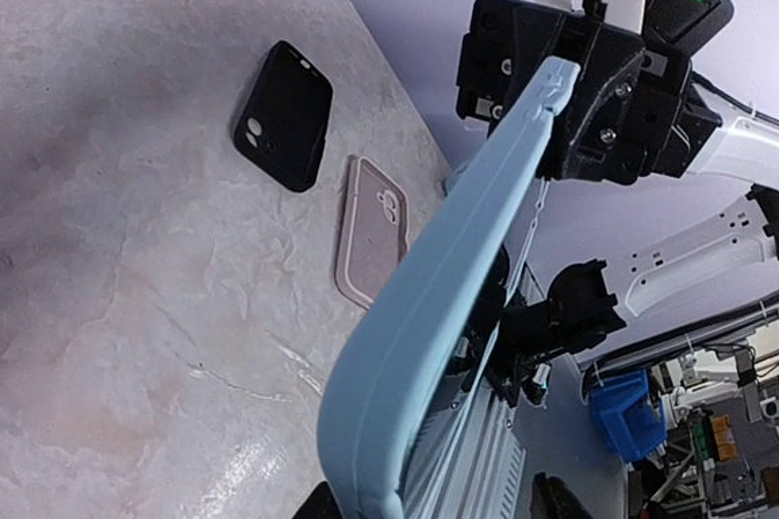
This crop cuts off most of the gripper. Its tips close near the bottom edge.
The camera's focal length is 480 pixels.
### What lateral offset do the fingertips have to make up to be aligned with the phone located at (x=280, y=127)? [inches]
4.8 left

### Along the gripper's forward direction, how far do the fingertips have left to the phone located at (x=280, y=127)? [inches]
12.0

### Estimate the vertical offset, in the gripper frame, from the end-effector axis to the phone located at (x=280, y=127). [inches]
1.1 up

